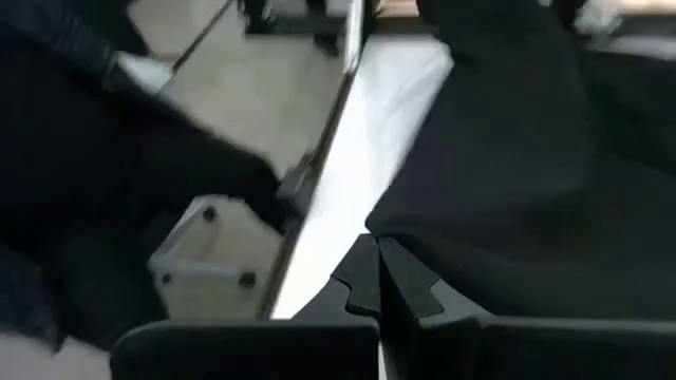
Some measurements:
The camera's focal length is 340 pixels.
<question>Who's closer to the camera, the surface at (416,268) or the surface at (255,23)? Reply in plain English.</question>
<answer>From the camera's viewpoint, the closer of the surface at (416,268) and the surface at (255,23) is the surface at (416,268).</answer>
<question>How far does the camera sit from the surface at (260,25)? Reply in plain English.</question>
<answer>The surface at (260,25) has a depth from the camera of 72.8 centimetres.</answer>
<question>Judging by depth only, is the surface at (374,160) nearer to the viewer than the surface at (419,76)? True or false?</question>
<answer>True.</answer>
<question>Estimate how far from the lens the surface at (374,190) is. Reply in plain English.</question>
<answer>The surface at (374,190) sits 47.7 centimetres from the camera.</answer>
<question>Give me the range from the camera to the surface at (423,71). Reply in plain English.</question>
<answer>In camera coordinates, the surface at (423,71) has a depth of 63.3 centimetres.</answer>
